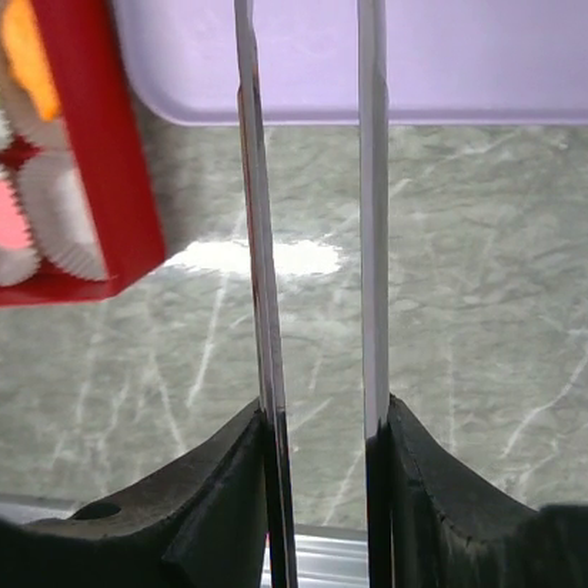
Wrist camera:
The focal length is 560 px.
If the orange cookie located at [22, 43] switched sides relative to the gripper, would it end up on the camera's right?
yes
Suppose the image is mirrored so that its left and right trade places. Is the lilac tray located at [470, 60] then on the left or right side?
left
